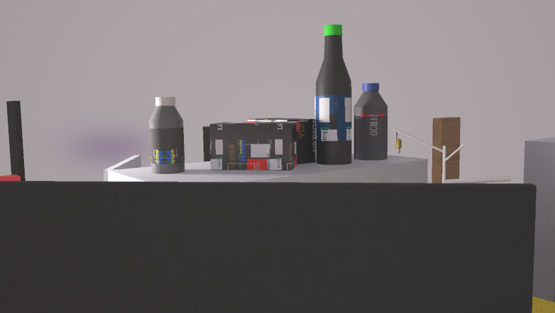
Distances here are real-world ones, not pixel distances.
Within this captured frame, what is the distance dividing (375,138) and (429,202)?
0.522 meters

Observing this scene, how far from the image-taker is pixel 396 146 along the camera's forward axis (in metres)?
1.407

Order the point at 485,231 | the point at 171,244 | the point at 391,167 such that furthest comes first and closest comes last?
1. the point at 391,167
2. the point at 171,244
3. the point at 485,231

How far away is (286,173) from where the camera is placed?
0.756 metres

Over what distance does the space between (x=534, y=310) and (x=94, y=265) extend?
3.960 ft

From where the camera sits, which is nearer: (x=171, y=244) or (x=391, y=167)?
(x=171, y=244)

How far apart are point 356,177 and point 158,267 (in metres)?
0.448

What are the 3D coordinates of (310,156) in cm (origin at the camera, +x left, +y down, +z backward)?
(-5.7, 0.0, -87.9)

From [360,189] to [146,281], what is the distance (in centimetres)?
19.2

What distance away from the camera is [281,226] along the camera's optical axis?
40.3 cm

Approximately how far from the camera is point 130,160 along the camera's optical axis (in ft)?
3.173

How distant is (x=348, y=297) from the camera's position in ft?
1.320

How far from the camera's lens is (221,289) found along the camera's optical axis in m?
0.415

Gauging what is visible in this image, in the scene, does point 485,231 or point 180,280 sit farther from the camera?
point 180,280

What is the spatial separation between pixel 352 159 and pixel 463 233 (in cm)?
54.8

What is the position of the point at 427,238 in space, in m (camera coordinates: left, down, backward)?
(-0.114, 0.062, -0.390)

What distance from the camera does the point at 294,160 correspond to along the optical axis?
2.655 ft

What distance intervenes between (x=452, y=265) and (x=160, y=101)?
0.519m

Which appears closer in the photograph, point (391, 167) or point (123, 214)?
point (123, 214)

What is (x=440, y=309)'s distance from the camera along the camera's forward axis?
1.293ft

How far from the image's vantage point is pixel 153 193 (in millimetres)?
414

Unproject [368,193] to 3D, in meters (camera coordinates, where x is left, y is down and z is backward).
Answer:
(-0.070, 0.028, -0.392)

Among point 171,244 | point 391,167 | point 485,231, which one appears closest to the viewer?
point 485,231
